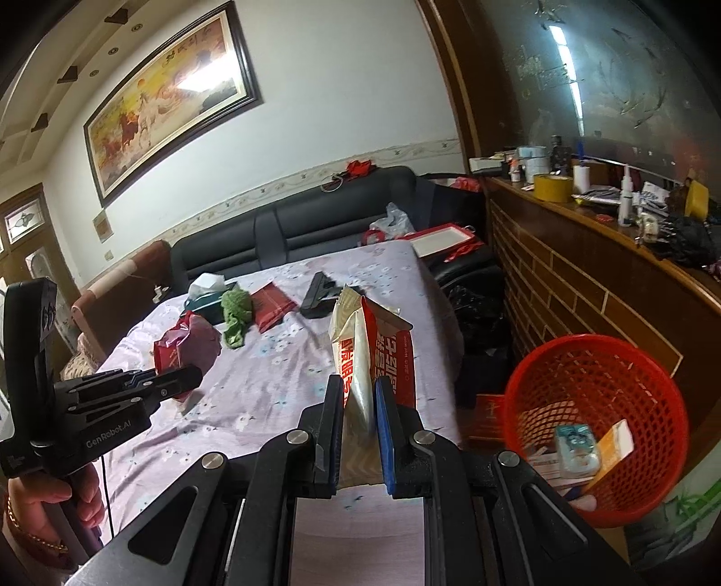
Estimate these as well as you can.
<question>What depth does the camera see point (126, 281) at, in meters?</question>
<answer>Around 1.425 m</answer>
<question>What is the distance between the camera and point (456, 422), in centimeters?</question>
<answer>Around 24.5 cm</answer>
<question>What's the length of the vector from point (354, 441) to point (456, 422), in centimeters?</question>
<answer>Around 17.5 cm</answer>
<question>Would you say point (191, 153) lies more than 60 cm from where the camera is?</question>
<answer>Yes</answer>
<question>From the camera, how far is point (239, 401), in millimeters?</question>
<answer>Around 342 mm</answer>
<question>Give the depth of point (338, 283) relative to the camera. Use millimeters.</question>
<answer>Around 555 mm</answer>
